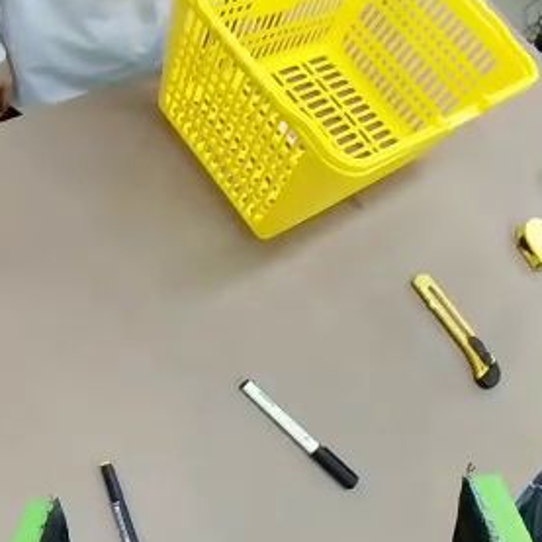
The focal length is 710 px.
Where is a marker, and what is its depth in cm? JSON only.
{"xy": [288, 425], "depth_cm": 61.3}
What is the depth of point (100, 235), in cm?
64.0
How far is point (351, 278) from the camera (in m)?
0.72
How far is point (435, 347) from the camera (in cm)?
71.5
